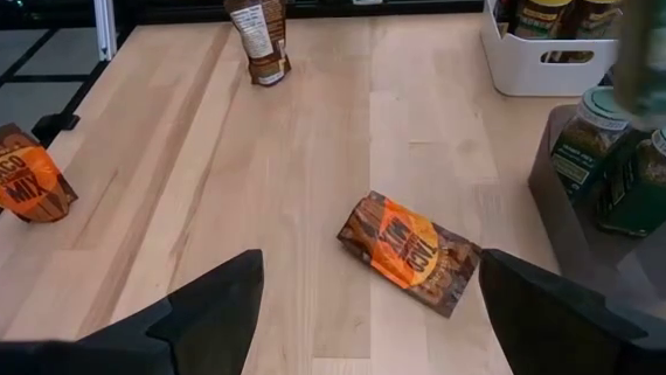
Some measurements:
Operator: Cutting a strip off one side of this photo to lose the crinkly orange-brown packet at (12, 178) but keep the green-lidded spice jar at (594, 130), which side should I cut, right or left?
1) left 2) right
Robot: 1
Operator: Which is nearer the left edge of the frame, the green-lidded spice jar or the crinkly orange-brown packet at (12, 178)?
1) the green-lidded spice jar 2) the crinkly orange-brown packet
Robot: 2
